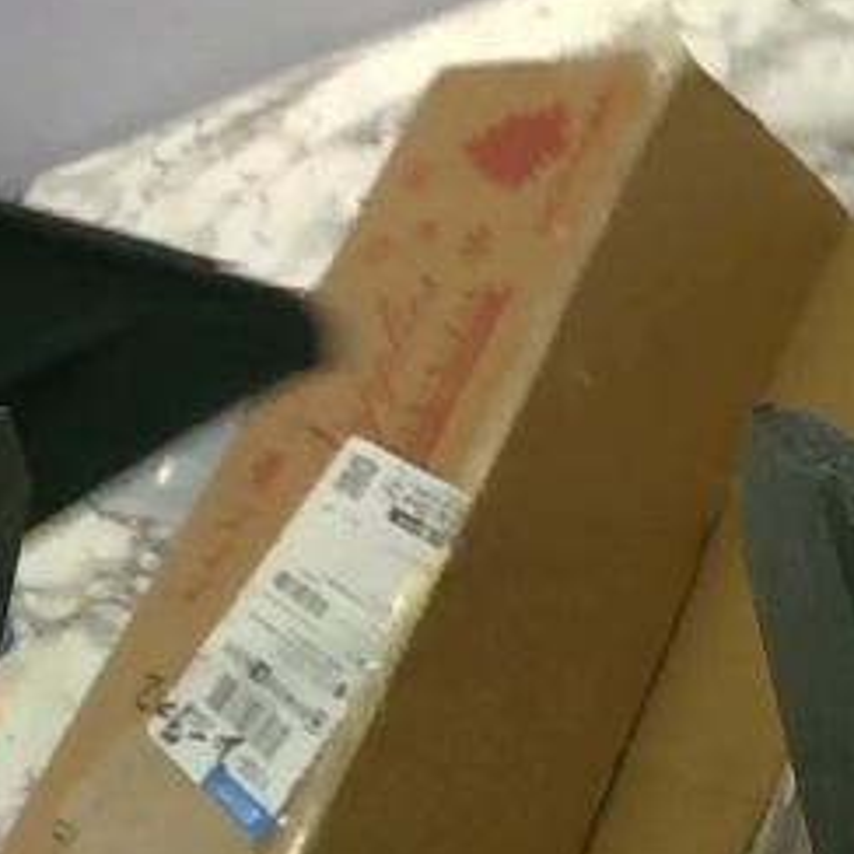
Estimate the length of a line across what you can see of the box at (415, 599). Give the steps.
True size ≈ 18.3 cm
Edges: (211, 486), (633, 720)
Size in pixels = √((633 − 211)² + (720 − 486)²) = 483 px
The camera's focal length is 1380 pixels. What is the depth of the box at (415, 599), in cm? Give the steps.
Distance from the camera = focal length × true size ÷ size in pixels = 1380 × 18.3 ÷ 483 = 52.3 cm
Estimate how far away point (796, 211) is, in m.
0.562
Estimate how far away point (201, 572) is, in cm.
52.0
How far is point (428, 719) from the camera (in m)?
0.447
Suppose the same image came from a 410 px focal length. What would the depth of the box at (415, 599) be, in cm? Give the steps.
Distance from the camera = focal length × true size ÷ size in pixels = 410 × 18.3 ÷ 483 = 15.5 cm
